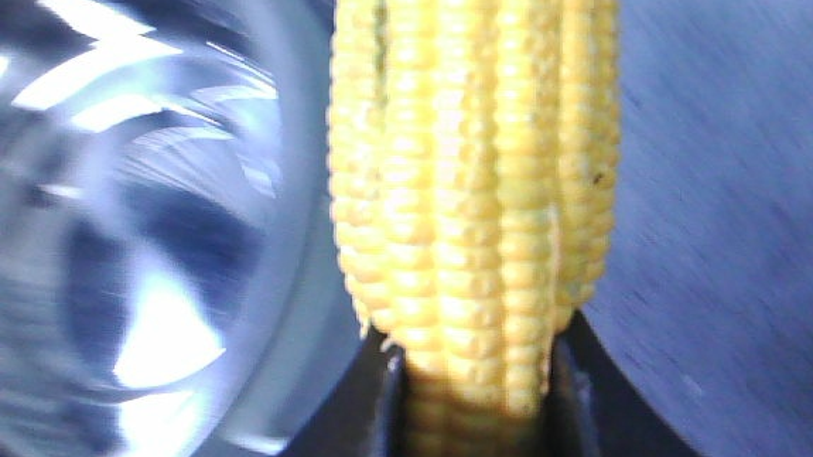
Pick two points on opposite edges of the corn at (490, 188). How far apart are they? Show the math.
Physical span ≈ 4.0 cm
Edge pixels: (331, 188), (612, 188)
Span in pixels = 612 - 331 = 281 px
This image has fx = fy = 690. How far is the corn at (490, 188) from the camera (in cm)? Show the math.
Distance = focal length * physical span / span in pixels = 690 * 4.0 / 281 = 9.8 cm
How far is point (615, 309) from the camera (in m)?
0.296
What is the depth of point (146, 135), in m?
0.328
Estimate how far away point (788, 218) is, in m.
0.293
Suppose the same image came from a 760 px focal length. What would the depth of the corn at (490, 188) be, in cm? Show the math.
Distance = focal length * physical span / span in pixels = 760 * 4.0 / 281 = 10.8 cm
